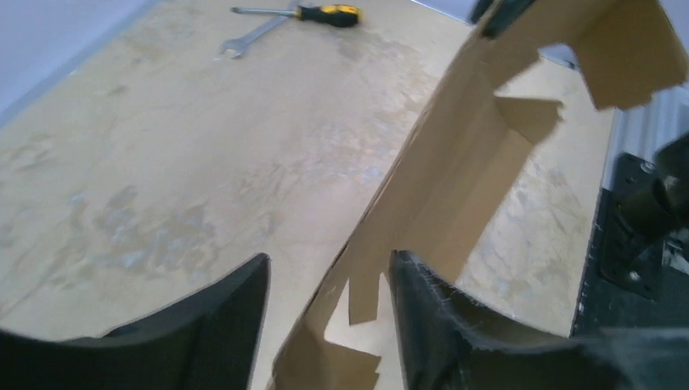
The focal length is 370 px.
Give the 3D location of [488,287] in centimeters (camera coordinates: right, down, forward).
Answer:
(16.4, 10.5, 41.2)

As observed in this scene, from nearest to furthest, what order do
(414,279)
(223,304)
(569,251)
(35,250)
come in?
(223,304) → (414,279) → (35,250) → (569,251)

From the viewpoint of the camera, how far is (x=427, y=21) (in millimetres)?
605

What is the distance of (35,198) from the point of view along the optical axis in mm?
419

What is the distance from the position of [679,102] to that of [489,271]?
1.484ft

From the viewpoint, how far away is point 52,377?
0.05 m

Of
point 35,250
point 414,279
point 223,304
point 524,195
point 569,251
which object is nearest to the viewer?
point 223,304

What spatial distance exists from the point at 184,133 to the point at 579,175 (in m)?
0.53

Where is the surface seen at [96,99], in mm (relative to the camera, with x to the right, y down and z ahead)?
(-325, -125, 485)

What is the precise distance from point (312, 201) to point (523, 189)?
27.7cm

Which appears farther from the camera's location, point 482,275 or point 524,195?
point 524,195

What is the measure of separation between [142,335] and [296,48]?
0.54 meters

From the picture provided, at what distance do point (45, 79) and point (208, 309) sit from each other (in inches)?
22.72

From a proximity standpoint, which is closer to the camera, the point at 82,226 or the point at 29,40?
the point at 82,226

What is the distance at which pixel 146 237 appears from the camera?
408 mm

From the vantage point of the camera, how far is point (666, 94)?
0.57m

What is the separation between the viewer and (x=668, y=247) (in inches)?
17.11

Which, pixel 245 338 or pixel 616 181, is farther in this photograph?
pixel 616 181

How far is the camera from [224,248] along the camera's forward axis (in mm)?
409

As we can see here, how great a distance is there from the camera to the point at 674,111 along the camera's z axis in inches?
21.67

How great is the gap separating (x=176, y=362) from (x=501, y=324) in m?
0.07

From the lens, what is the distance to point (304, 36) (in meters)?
0.57

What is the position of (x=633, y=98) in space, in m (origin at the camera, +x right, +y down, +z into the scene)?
(0.176, -0.058, 0.216)
